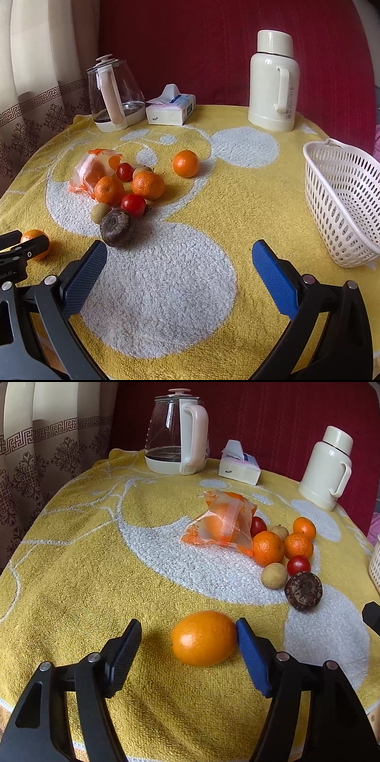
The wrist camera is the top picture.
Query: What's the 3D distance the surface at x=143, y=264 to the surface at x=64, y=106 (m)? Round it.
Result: 0.84 m
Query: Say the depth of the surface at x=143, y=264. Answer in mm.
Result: 159 mm
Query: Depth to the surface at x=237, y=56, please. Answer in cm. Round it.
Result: 69 cm
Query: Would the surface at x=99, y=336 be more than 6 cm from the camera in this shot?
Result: yes
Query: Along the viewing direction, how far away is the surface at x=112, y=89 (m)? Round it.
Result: 0.31 m
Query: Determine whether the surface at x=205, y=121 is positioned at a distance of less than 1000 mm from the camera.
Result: yes
